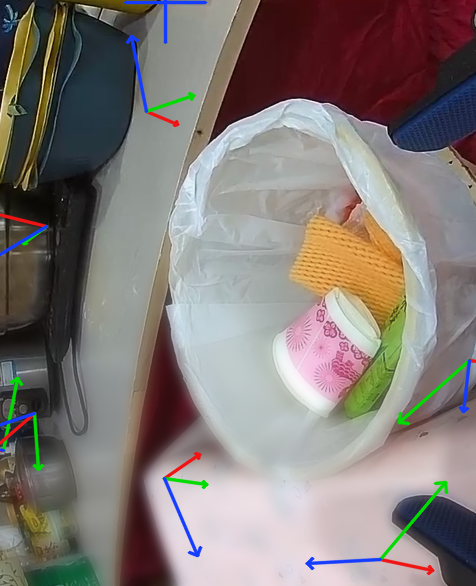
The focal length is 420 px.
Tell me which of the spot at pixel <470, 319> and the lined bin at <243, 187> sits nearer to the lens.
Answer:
the spot at pixel <470, 319>
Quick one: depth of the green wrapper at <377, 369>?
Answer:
11.9 in
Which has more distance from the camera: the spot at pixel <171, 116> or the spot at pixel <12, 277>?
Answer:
the spot at pixel <12, 277>
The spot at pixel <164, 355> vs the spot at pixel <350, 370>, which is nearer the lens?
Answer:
the spot at pixel <350, 370>
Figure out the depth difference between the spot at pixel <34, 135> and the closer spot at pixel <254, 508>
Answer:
2.1 in
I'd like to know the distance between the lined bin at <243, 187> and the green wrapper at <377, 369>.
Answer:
7.0 in
